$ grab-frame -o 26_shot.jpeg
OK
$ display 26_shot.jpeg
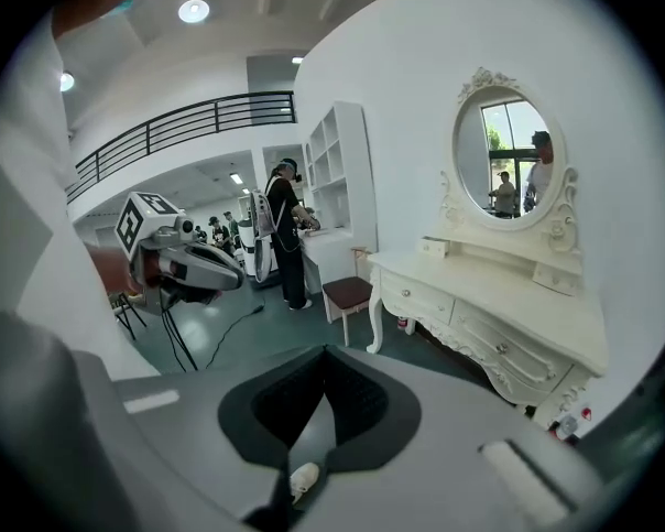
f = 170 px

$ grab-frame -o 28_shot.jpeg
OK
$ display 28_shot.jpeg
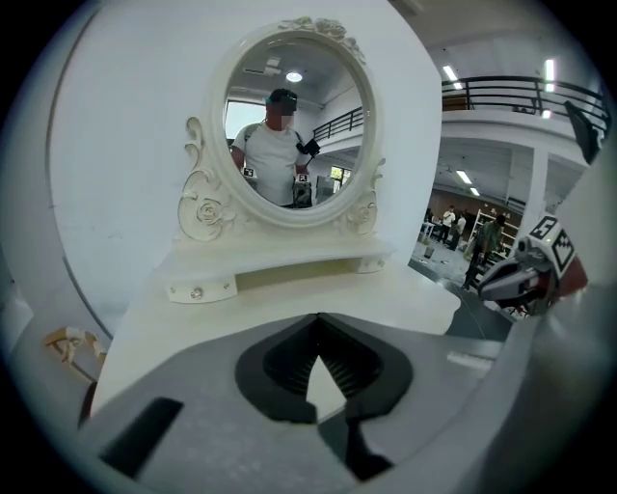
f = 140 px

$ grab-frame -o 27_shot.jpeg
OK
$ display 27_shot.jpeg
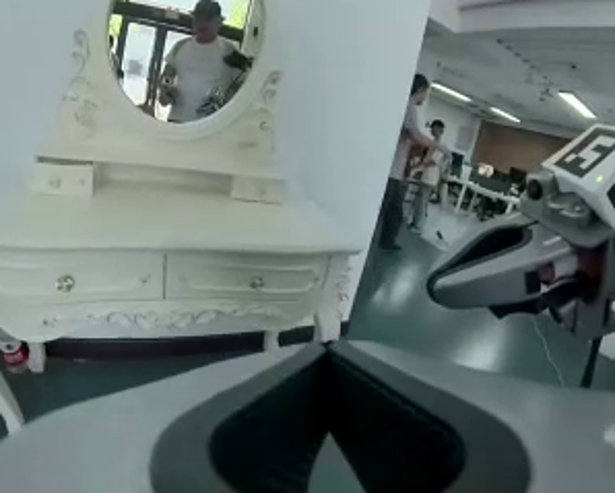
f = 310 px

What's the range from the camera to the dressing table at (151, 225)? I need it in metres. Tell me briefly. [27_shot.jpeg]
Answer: The camera is 0.67 metres from the dressing table at (151, 225).
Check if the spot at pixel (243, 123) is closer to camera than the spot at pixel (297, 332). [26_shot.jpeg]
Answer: No
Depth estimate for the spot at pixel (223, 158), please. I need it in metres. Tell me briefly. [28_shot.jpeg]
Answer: About 0.29 metres.
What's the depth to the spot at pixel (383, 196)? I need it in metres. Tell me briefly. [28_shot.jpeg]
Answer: Looks like 0.59 metres.
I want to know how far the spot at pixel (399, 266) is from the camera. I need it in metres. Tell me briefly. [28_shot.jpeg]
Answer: Around 0.61 metres.
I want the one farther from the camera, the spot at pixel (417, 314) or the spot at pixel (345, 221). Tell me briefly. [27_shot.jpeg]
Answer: I'd go with the spot at pixel (417, 314).
